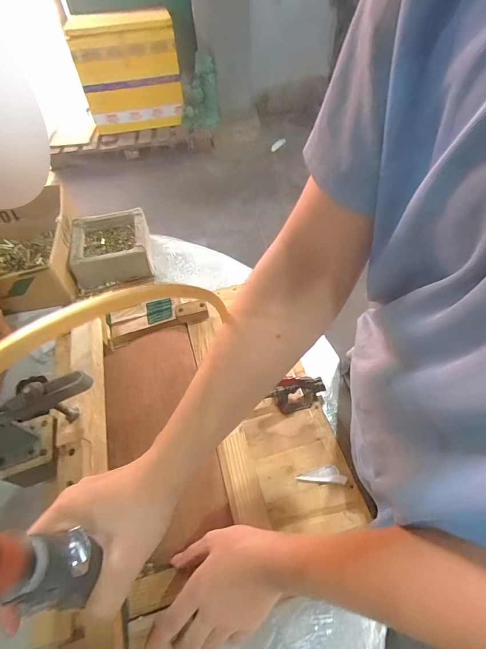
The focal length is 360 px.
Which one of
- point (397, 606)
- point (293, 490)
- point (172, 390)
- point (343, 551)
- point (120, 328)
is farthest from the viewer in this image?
point (120, 328)

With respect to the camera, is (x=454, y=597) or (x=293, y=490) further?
(x=293, y=490)

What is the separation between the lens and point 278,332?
31.5 centimetres

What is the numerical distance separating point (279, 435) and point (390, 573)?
0.995 ft

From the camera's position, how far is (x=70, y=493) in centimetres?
30.2

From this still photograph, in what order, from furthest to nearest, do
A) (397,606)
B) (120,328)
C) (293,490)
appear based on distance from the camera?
(120,328) → (293,490) → (397,606)

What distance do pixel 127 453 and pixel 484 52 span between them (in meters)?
0.539

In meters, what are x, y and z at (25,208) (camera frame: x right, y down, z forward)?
(-0.578, -0.307, 0.949)

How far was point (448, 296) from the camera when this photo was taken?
0.207 meters

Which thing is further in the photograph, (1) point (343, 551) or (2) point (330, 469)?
(2) point (330, 469)

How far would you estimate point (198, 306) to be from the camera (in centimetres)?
67.6

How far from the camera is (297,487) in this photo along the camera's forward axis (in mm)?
517

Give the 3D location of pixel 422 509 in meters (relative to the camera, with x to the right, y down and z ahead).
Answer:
(0.125, 0.129, 0.249)

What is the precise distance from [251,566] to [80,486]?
189mm

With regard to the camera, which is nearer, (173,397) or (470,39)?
(470,39)

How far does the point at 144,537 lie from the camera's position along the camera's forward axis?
0.286m

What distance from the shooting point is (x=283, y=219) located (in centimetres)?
231.6

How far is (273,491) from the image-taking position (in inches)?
20.34

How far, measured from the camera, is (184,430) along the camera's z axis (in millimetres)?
313

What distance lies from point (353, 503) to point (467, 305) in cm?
40.3

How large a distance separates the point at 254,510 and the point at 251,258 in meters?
1.761

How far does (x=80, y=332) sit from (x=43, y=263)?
429mm

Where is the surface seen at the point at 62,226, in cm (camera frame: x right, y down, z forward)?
(-40.9, -22.0, 80.6)
